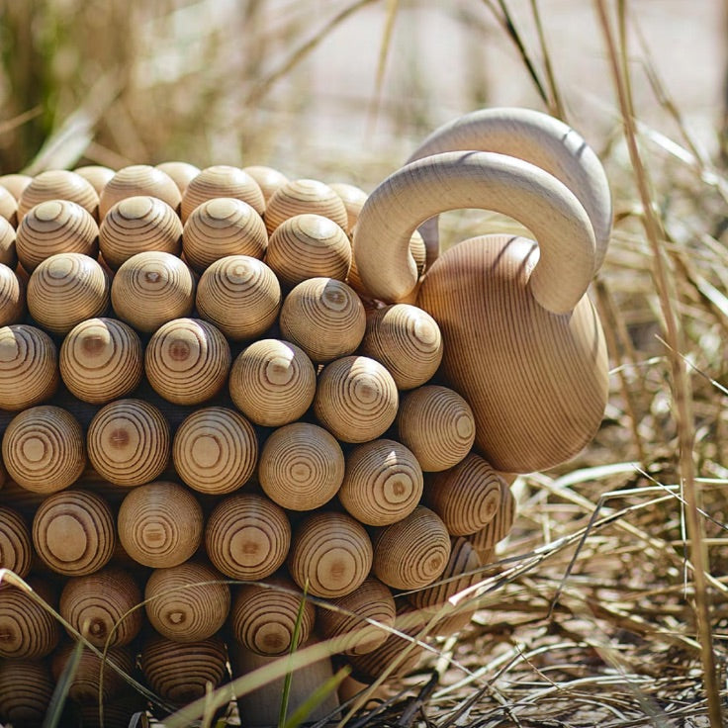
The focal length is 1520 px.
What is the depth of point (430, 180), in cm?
95.7
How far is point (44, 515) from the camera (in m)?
0.938
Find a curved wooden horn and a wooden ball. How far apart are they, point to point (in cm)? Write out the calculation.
Curved wooden horn: at (484, 193), depth ≈ 95.4 cm
Wooden ball: at (381, 483), depth ≈ 94.4 cm
Offset in the image plane ≈ 19.2 cm
Depth offset = 95.4 - 94.4 = 1.0 cm
Total distance = √(offset in the image plane² + depth offset²) = √(19.2² + 1.0²) = 19.2 cm
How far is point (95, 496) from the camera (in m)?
0.946
